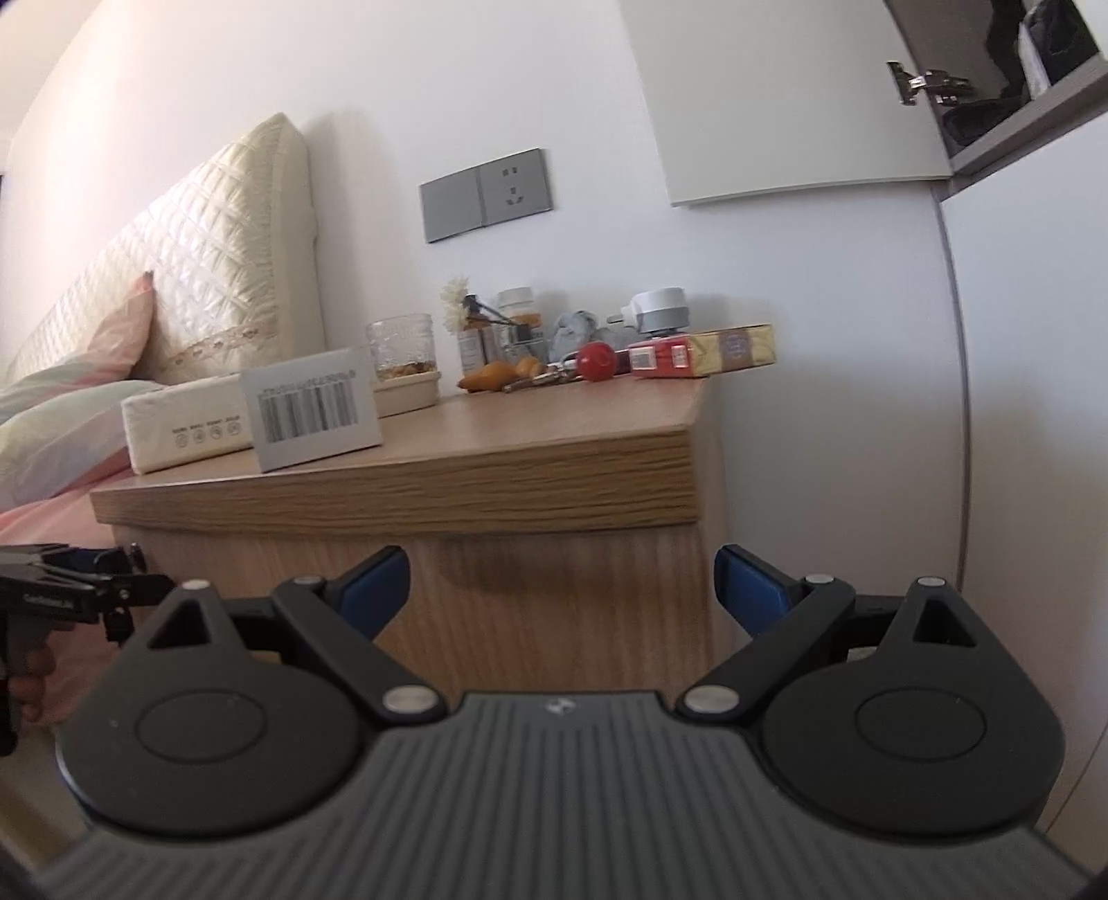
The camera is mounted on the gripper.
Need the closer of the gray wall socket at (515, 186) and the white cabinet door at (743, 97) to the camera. The white cabinet door
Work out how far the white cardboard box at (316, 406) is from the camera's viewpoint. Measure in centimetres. 17.7 cm
